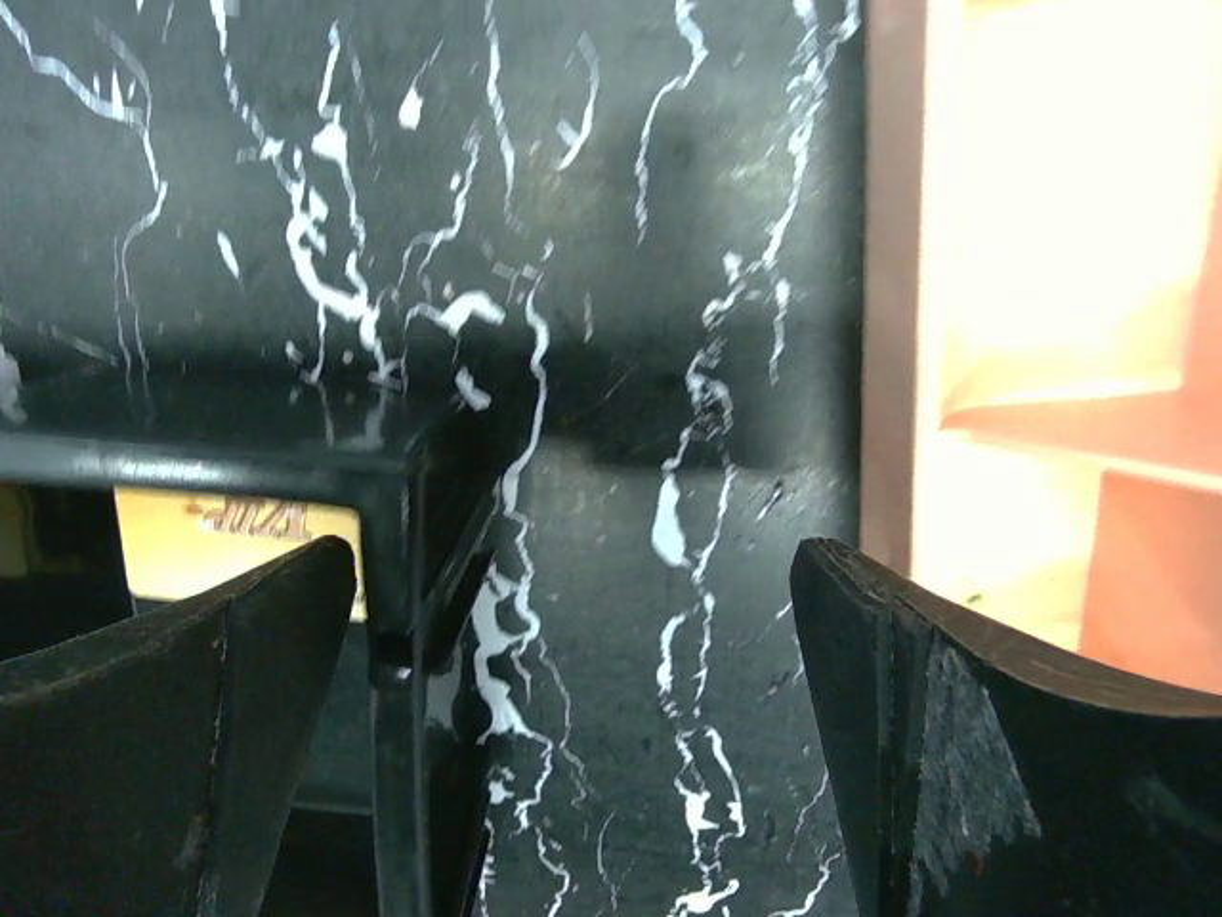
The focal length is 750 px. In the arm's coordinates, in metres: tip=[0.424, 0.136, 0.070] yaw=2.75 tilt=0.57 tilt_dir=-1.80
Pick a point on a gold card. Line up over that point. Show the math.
Gold card: at (230, 535)
Spot straight below the gripper: (598, 464)
Offset right in the image: about -0.093 m
Offset up in the image: about -0.014 m
Image right, in the arm's axes = (cos(yaw), sin(yaw)) = (cos(2.75), sin(2.75)) = (-0.924, 0.382)
Image up, in the arm's axes = (-sin(yaw), cos(yaw)) = (-0.382, -0.924)
Move = offset right * image right + offset up * image up = -0.093 * (-0.924, 0.382) + (-0.014) * (-0.382, -0.924) = (0.091, -0.023) m
Target = tip + move = (0.424, 0.136) + (0.091, -0.023) = (0.515, 0.113) m
Length of the move = sqrt(0.091^2 + (-0.023)^2) = 0.094 m
Lined up before the move (within 0.02 m)? 0.094 >= 0.02, so no
